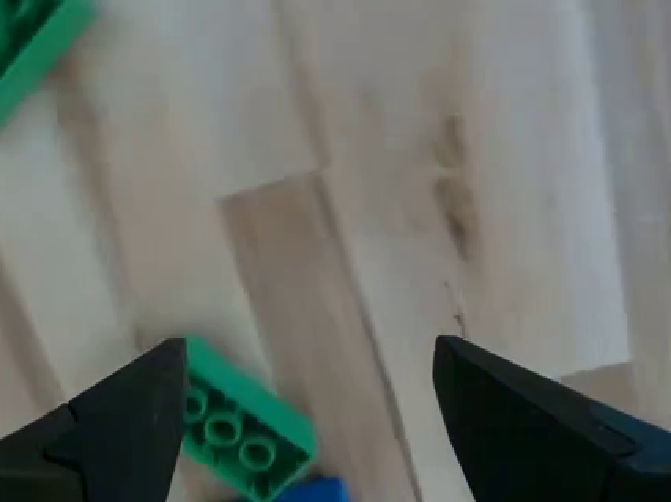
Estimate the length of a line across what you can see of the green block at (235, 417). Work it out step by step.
Actual size ≈ 3.5 cm
Edges: (203, 462), (260, 385)
Size in pixels = √((260 - 203)² + (462 - 385)²) = 96 px
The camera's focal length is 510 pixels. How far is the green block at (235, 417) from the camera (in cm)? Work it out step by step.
Depth = focal length · actual size / size in pixels = 510 · 3.5 / 96 = 18.6 cm
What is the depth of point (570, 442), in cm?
6.4
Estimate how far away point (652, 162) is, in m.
0.169
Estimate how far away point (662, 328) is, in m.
0.186
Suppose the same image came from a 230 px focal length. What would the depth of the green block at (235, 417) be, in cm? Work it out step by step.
Depth = focal length · actual size / size in pixels = 230 · 3.5 / 96 = 8.4 cm
